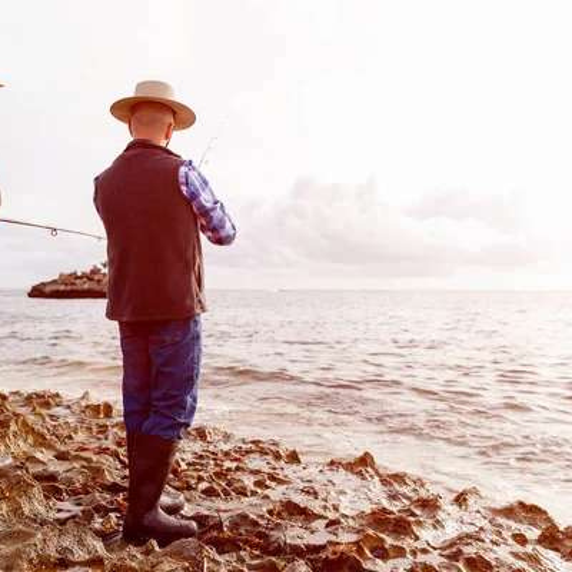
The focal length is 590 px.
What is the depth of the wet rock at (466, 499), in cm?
476.6
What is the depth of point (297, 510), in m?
3.92
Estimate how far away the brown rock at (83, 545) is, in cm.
288.3
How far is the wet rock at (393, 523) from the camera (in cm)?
377.7
